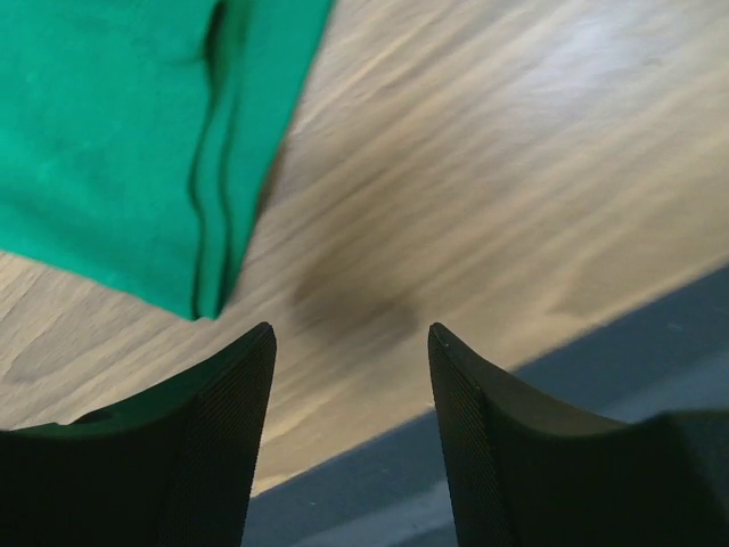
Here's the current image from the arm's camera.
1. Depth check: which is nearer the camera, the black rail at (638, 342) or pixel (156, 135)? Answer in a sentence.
I'd say pixel (156, 135).
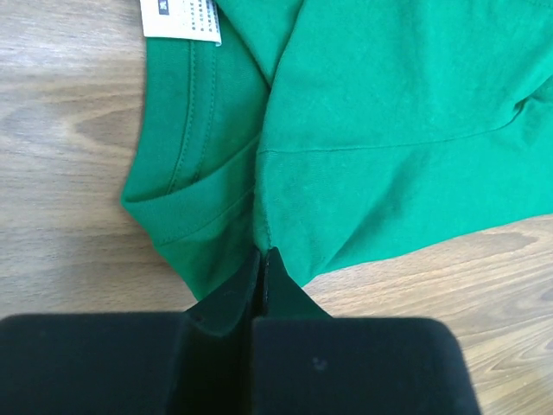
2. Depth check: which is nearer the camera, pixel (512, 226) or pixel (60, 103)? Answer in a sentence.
I'd say pixel (60, 103).
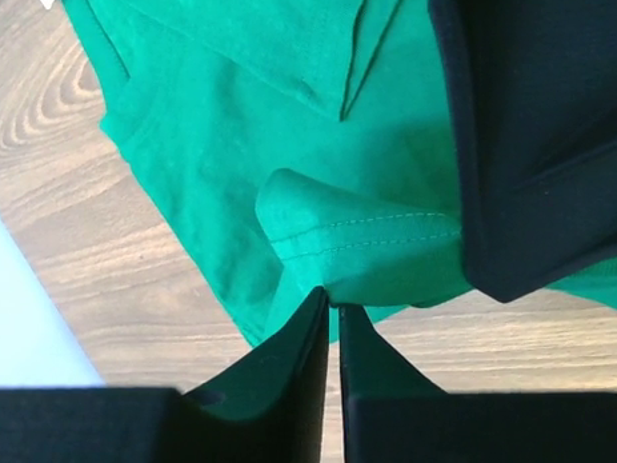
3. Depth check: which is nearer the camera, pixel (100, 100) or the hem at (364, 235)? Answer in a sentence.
I'd say the hem at (364, 235).
